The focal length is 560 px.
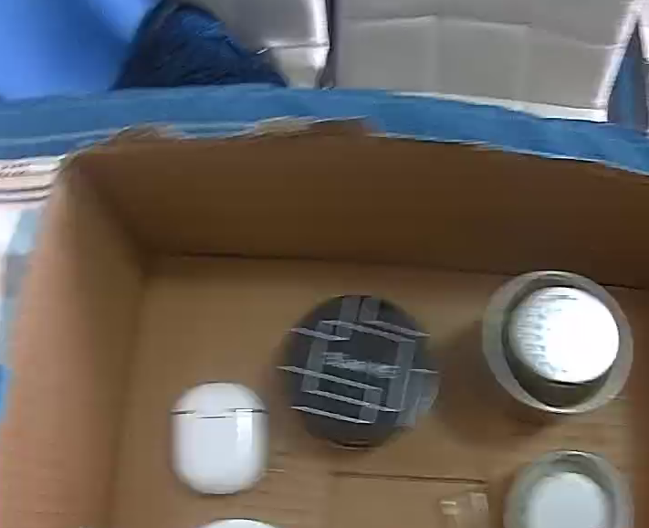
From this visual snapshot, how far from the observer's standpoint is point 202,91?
38.5 cm

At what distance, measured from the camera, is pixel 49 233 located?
21.9cm

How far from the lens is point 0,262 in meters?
0.331

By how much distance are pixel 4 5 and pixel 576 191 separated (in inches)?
24.52

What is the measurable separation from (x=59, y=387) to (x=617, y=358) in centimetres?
25.7

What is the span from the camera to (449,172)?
23.5 centimetres

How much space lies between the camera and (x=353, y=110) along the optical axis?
36.2cm

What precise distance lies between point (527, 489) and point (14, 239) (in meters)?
0.345

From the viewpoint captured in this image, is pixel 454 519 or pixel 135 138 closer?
pixel 135 138

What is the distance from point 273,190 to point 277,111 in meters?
0.124

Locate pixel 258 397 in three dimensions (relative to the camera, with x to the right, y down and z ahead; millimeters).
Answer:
(-35, 69, 286)

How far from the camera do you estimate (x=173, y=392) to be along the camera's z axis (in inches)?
11.35

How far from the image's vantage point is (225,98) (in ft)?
1.234

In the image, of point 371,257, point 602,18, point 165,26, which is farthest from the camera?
point 165,26

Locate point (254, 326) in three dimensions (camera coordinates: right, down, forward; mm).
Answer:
(-38, 33, 302)

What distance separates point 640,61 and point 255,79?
3.293 feet

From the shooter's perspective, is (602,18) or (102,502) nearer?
(102,502)

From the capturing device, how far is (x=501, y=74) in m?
0.726

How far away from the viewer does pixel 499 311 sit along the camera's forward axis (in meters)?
0.253

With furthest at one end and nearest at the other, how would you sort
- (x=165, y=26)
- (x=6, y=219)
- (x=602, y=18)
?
(x=165, y=26) > (x=602, y=18) > (x=6, y=219)

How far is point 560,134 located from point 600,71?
17.39 inches

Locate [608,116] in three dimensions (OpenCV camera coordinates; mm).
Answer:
(643, -367, 1155)

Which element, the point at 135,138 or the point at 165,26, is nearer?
the point at 135,138
